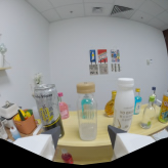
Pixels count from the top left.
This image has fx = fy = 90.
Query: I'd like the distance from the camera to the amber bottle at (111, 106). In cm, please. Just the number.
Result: 29.5
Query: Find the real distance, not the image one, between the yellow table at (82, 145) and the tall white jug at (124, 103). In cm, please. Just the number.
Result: 14.0
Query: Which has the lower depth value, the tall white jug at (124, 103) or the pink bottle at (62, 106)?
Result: tall white jug
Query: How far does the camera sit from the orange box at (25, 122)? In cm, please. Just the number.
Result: 54.9
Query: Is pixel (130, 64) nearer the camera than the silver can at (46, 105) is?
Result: nope
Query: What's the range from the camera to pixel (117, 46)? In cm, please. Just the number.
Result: 184.7
